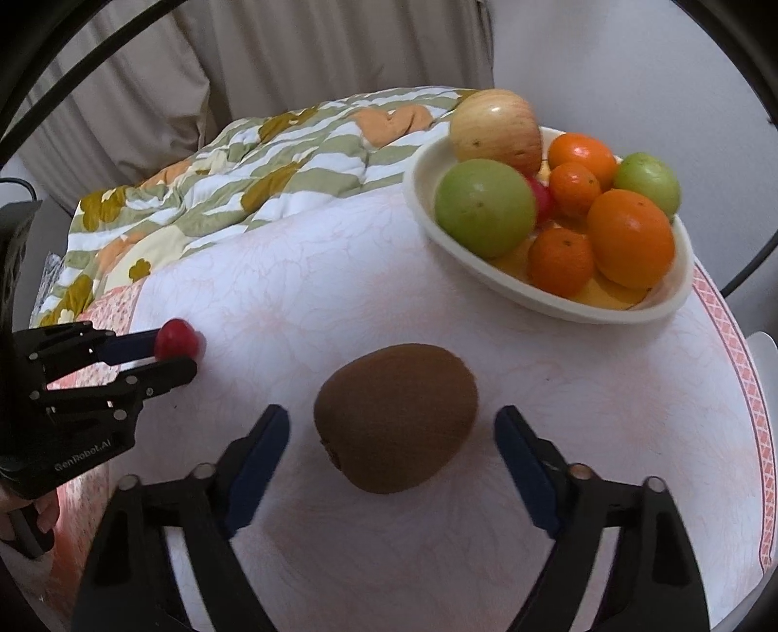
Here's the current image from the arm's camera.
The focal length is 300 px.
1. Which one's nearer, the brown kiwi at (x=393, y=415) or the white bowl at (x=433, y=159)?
the brown kiwi
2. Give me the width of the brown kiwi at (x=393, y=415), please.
61 mm
